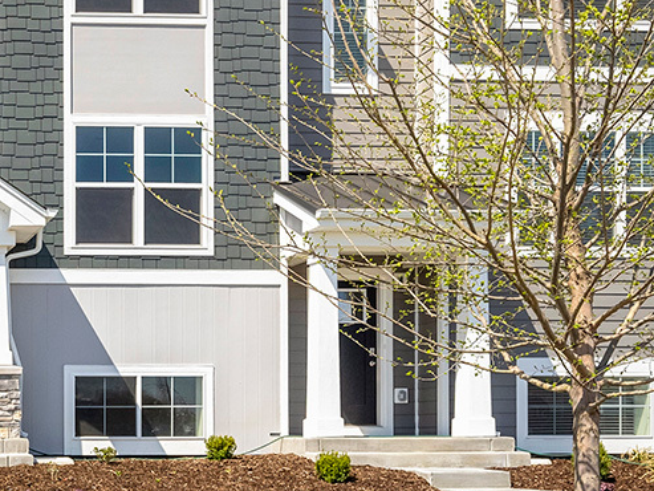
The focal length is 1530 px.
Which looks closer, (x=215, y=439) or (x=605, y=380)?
(x=605, y=380)

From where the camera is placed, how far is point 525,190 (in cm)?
805

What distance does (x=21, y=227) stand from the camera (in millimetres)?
16782

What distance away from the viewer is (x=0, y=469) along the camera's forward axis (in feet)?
50.6

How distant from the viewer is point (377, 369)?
1968 centimetres

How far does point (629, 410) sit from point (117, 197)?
7.02 m

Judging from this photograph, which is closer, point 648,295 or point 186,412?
point 648,295

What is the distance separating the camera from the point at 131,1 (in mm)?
18131

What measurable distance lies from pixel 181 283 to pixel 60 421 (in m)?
2.16

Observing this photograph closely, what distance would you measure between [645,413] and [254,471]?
6.12 metres

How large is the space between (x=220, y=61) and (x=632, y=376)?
6694 mm

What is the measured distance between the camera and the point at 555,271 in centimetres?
775

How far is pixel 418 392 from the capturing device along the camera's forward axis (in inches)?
765

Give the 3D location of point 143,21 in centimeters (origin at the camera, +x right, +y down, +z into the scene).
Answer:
(-219, -268, 1812)

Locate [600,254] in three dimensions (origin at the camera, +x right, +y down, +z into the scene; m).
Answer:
(1.46, 0.04, 8.38)

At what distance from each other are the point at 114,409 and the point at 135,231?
6.97 feet

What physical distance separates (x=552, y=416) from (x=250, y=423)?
155 inches

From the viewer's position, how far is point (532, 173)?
331 inches

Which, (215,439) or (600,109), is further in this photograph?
(215,439)

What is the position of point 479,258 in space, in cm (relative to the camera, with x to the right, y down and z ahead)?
(79, 6, 810)

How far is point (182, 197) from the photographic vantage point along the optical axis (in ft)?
59.5
